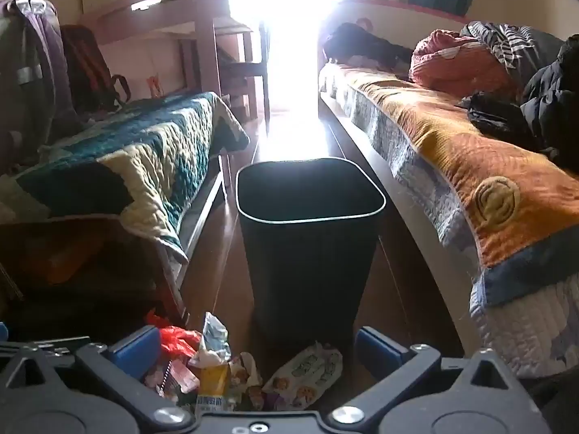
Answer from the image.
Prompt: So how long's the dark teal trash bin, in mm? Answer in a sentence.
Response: I'd say 337 mm.

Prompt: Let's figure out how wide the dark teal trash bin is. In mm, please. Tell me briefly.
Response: Something like 190 mm.

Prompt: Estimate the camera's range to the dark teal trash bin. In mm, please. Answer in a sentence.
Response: That's 415 mm.

